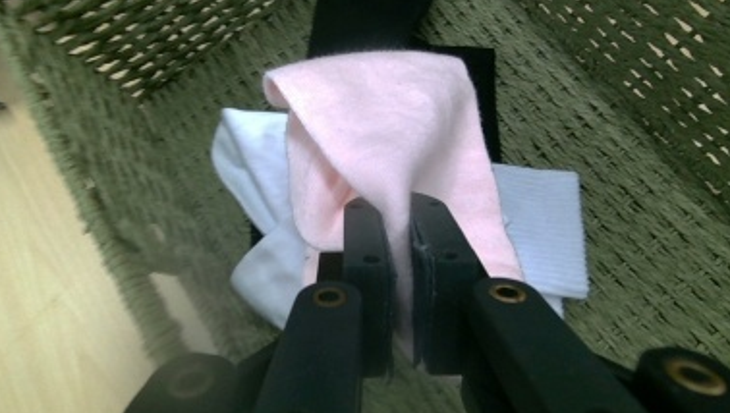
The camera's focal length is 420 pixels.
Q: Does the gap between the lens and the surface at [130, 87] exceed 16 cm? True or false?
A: True
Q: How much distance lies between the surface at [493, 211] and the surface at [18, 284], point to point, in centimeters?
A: Somewhere around 30.9 cm.
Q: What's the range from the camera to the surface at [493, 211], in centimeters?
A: Somewhere near 15.5 cm.
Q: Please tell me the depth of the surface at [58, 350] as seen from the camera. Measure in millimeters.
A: Roughly 262 mm from the viewpoint.
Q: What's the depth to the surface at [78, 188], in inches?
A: The camera is 5.9 in from the surface at [78, 188].
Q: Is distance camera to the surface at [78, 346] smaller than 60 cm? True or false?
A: True
